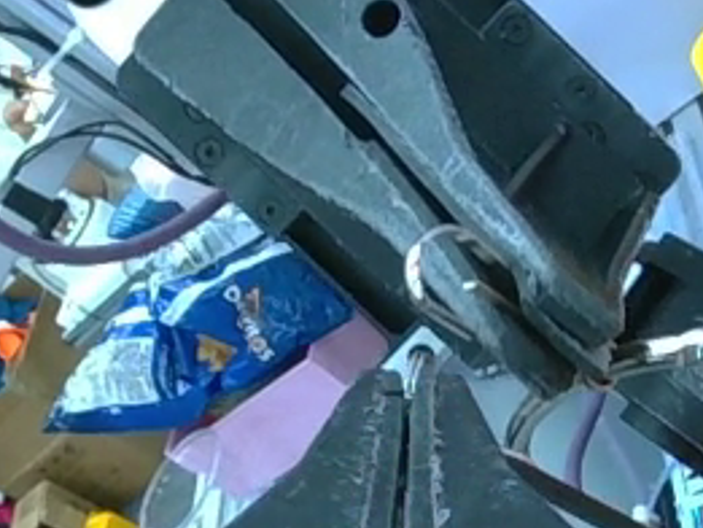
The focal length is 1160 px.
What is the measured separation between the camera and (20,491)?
3.11 meters

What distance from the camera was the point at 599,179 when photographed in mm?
229

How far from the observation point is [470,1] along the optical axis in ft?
0.82

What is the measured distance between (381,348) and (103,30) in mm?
611

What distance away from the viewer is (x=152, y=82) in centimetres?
24.1

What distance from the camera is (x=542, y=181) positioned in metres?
0.23

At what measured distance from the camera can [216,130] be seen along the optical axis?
24.1cm

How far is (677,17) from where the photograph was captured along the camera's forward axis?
2.409 feet

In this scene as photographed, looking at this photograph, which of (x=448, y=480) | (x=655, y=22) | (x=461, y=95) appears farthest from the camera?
(x=655, y=22)

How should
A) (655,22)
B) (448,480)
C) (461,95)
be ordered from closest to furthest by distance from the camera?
(448,480) < (461,95) < (655,22)

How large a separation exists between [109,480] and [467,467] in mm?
3076

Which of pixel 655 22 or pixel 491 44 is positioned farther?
pixel 655 22

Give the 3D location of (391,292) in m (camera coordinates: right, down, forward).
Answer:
(0.009, 0.006, 0.243)

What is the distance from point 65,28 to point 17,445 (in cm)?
243.9

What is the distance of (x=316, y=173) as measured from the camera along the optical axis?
208 millimetres

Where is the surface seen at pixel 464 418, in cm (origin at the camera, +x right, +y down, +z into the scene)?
(1.2, 1.7, 12.4)

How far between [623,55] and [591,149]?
1.810 feet

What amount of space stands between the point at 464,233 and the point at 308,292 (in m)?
0.65

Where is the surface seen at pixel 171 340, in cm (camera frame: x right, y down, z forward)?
(-12.9, 5.5, 84.6)

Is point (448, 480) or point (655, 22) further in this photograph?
point (655, 22)

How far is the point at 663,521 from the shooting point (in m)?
0.59

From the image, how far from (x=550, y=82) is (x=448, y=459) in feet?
0.47
